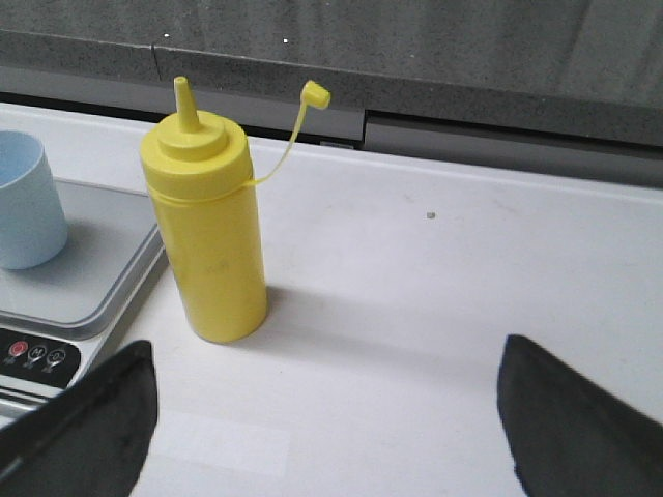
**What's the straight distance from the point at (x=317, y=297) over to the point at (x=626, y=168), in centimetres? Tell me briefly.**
The straight-line distance between the point at (x=317, y=297) and the point at (x=626, y=168) is 36 cm.

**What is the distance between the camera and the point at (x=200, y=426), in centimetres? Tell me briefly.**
The depth of the point at (x=200, y=426) is 34 cm.

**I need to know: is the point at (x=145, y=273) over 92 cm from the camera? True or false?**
false

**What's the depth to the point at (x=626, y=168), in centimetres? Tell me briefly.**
The camera sees the point at (x=626, y=168) at a depth of 53 cm.

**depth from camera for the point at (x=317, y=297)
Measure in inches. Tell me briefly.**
The distance from the camera to the point at (x=317, y=297) is 17 in.

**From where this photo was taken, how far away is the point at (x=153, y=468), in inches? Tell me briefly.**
Measured from the camera, the point at (x=153, y=468) is 13 in away.

